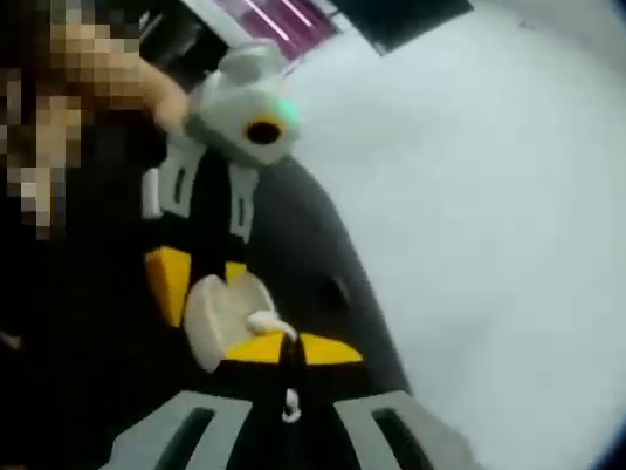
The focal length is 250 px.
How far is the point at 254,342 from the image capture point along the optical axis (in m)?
0.099

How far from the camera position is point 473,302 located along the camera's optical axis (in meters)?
0.505

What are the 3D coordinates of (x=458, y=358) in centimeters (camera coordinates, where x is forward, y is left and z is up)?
(47.4, -35.6, -30.1)

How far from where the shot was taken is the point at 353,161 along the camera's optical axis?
91.3 centimetres

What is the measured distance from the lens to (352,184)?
2.877 ft

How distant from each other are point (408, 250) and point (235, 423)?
0.688 m

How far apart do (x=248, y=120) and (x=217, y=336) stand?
13.2cm

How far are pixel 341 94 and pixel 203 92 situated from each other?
1170 millimetres

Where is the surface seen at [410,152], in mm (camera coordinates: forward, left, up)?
(777, -339, 277)

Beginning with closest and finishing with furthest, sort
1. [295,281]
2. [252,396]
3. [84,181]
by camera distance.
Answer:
[252,396], [84,181], [295,281]

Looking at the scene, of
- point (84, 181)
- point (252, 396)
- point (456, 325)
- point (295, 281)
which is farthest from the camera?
point (456, 325)

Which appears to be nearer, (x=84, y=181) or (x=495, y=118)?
(x=84, y=181)

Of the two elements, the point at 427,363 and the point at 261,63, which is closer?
the point at 261,63

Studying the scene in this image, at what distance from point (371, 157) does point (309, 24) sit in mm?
520

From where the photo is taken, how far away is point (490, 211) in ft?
1.806

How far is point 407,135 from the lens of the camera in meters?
0.804

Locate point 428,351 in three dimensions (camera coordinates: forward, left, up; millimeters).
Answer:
(527, -294, -292)

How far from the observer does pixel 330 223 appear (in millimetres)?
668

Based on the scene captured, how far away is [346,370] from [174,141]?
161 mm

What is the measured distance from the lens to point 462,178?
0.634 metres

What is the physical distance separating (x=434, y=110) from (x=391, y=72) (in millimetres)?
389

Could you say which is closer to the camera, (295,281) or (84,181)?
(84,181)

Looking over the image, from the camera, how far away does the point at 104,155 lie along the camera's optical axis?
0.135m
